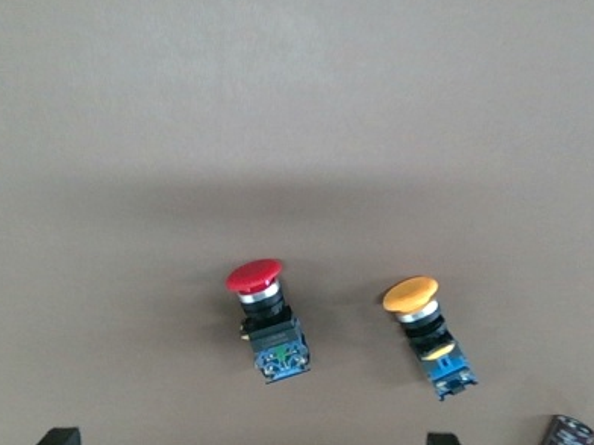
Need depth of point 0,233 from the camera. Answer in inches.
Close to 15.5 inches.
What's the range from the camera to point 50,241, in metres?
Estimated at 0.397 metres.
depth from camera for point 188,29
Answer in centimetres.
It's 37.9 centimetres away.
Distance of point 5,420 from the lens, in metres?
Estimated at 0.417 metres.
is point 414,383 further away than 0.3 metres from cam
yes
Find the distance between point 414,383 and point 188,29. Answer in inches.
Roughly 11.5 inches.
